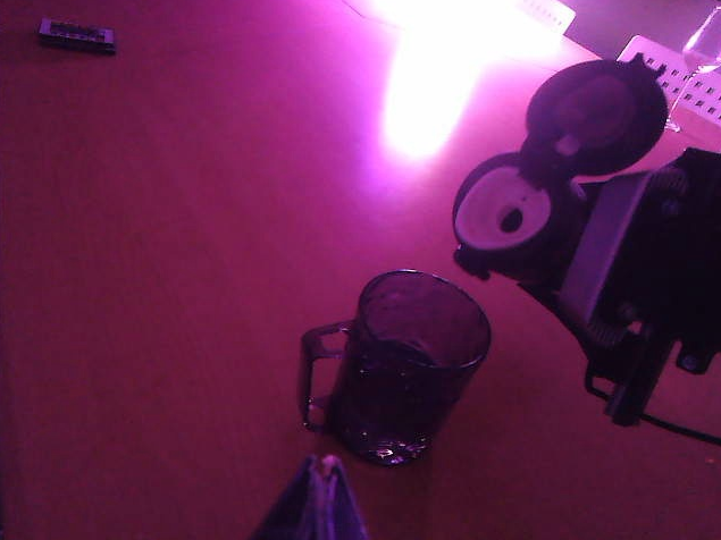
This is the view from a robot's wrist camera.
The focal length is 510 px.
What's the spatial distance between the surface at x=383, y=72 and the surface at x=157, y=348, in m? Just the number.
0.648
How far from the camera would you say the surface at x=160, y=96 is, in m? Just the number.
0.588
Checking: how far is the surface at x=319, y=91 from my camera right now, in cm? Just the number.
71.1
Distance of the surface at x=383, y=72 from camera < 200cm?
yes
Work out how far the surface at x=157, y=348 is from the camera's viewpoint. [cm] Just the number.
33.3
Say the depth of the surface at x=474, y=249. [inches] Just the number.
9.8
